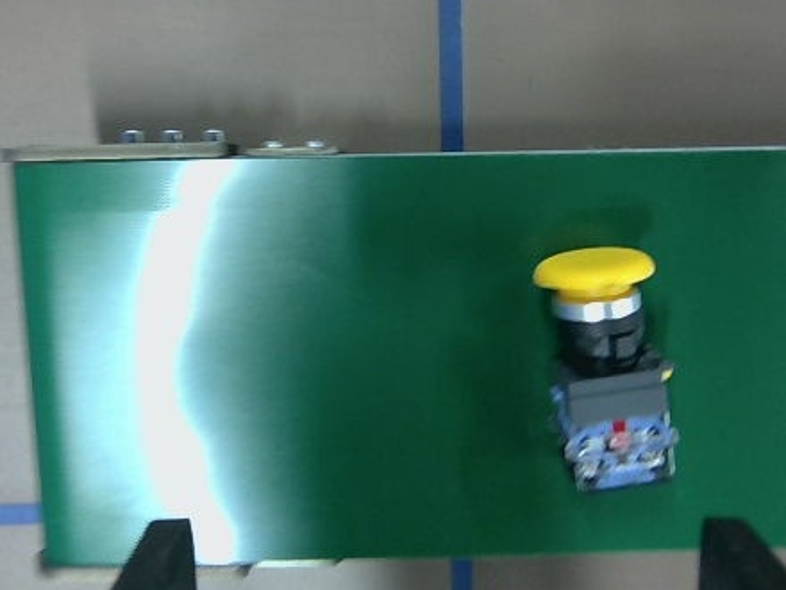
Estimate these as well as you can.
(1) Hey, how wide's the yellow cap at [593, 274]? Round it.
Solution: 2 cm.
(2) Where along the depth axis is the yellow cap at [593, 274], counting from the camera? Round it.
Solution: 28 cm.
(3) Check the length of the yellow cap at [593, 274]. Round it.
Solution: 4 cm.
